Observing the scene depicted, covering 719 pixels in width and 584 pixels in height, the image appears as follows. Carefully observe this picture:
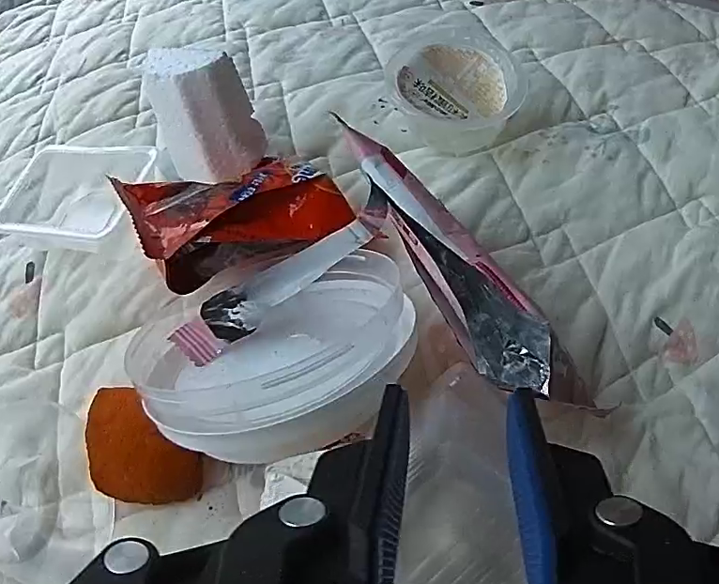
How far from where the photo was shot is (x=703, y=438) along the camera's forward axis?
7.00 inches

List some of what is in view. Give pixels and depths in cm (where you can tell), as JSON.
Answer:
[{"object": "red wrapper", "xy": [238, 220], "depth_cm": 22.1}, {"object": "clear ribbed plastic tray", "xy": [464, 520]}, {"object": "clear flat lid", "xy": [75, 193]}, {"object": "white foam cup", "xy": [204, 110], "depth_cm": 23.6}, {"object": "round white container", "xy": [274, 361], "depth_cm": 17.7}, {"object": "pink sachet", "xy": [455, 268], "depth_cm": 17.9}]

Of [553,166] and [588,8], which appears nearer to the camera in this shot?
[553,166]

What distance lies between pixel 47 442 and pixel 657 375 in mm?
248

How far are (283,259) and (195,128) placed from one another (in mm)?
77

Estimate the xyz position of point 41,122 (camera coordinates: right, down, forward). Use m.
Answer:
(-0.224, -0.111, 0.345)

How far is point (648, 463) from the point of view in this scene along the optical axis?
0.176 metres

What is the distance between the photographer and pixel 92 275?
10.22 inches

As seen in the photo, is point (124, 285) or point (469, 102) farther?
point (469, 102)

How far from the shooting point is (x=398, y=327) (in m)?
0.171

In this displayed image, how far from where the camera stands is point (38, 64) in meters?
0.395

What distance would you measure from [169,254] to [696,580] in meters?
0.194

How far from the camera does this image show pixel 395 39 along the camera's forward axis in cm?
34.9

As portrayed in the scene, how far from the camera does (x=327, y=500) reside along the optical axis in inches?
3.35

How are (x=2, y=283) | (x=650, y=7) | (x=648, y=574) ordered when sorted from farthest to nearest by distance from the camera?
(x=650, y=7) → (x=2, y=283) → (x=648, y=574)

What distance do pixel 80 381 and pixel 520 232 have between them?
20.5 cm

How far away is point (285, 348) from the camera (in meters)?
0.183

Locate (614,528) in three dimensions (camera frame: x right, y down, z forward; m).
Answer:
(0.034, 0.034, 0.071)
